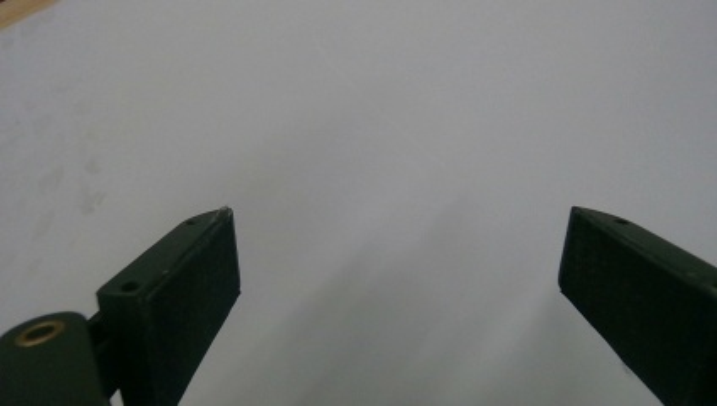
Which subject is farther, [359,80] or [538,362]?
[359,80]

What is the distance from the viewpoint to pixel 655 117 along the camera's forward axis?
0.538ft

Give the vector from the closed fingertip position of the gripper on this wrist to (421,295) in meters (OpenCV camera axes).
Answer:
(0.014, 0.027, 0.023)

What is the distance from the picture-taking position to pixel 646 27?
192 mm

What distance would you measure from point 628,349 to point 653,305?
1.3 centimetres

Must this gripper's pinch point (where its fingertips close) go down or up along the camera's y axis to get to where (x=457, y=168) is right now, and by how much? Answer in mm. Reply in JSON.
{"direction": "up", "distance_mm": 23}

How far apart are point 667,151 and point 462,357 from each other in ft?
0.413

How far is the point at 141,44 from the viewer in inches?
8.90

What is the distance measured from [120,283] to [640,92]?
215 millimetres

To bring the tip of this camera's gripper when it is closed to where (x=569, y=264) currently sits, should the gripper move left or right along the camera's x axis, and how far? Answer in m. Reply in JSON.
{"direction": "right", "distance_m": 0.045}

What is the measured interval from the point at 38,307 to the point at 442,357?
0.530 feet

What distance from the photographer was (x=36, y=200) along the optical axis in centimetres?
17.5

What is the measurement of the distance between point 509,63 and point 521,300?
12.3 cm

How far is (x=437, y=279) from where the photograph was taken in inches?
5.44

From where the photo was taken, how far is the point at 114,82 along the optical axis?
21.2cm

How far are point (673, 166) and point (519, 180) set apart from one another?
0.208 feet

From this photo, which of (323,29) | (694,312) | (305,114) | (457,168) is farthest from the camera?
(323,29)

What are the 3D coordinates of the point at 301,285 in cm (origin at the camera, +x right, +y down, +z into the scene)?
(-2.2, 3.2, 14.3)

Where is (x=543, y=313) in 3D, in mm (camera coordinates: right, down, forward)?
(65, 39, 129)

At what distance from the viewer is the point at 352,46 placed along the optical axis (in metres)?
0.207

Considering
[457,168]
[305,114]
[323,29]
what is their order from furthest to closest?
[323,29], [305,114], [457,168]

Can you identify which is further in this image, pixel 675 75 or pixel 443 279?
pixel 675 75

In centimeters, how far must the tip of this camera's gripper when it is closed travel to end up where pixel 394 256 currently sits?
3.4

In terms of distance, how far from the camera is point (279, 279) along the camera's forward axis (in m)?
0.144

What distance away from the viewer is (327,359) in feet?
0.418

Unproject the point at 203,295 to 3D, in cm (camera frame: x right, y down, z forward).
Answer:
(-3.3, 1.9, 7.8)

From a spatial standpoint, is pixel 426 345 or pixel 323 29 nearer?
pixel 426 345
